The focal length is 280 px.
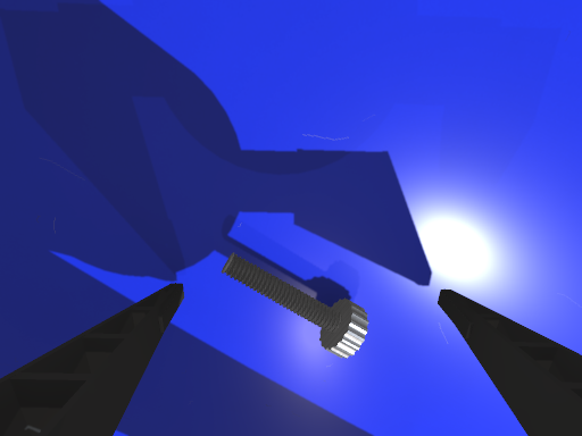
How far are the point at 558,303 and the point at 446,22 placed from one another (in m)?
0.11

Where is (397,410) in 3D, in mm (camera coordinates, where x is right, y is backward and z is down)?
(49, -131, 89)

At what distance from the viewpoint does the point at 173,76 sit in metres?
0.08

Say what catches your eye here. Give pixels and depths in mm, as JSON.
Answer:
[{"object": "bolt", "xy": [337, 323], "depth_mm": 99}]

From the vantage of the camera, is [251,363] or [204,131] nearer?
[204,131]

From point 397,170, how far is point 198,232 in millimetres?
71

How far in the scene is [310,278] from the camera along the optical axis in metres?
0.11

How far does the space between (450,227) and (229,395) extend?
0.381 ft

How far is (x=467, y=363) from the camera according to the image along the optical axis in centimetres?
12.2

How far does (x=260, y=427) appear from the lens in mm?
133

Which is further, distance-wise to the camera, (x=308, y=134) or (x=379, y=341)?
(x=379, y=341)

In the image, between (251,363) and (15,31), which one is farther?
(251,363)

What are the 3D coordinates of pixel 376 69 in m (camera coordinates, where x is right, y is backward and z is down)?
(0.025, -0.084, -0.044)

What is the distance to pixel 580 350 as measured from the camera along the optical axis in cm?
12.0

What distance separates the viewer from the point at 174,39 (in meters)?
0.08

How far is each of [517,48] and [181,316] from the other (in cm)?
14.3

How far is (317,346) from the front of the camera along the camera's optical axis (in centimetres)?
11.8

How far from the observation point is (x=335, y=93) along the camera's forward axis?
0.09 metres
